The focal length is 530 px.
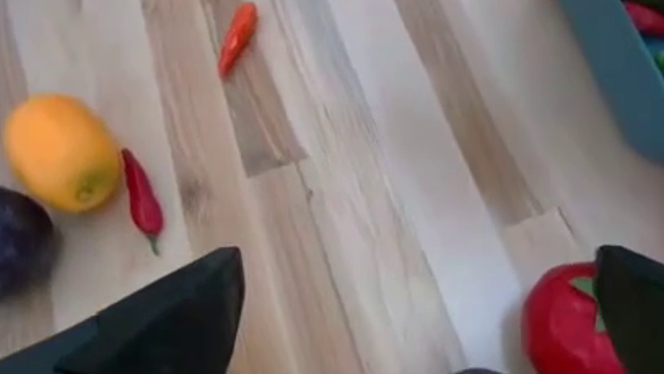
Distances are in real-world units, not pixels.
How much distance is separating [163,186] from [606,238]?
0.881 feet

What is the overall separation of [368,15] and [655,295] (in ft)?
1.045

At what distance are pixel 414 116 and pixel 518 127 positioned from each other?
65 millimetres

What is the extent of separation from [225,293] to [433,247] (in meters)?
0.220

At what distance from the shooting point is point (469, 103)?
33.2 cm

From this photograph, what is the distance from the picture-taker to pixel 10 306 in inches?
13.00

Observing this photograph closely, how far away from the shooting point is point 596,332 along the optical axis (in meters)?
0.214

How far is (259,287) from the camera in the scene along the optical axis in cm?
31.1

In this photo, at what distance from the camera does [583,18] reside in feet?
1.001

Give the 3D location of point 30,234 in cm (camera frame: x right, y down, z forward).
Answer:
(-16.6, 2.6, 30.5)

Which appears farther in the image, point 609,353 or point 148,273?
point 148,273

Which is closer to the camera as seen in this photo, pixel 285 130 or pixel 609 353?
pixel 609 353

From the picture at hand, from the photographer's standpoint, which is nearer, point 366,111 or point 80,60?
point 366,111

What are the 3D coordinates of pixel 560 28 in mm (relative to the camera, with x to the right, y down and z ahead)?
(152, -106, 340)

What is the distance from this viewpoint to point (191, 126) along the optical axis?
35.8 cm

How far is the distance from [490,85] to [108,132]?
0.242m

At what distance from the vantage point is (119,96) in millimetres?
376

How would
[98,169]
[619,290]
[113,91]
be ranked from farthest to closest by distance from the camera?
[113,91] > [98,169] > [619,290]

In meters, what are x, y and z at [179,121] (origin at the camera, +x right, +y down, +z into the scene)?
(-0.101, -0.044, 0.361)

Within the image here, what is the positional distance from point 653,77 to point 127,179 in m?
0.299

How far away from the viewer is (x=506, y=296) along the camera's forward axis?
0.937ft

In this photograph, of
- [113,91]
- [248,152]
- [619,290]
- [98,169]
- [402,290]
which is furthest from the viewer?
[113,91]

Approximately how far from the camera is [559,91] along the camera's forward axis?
32.4cm
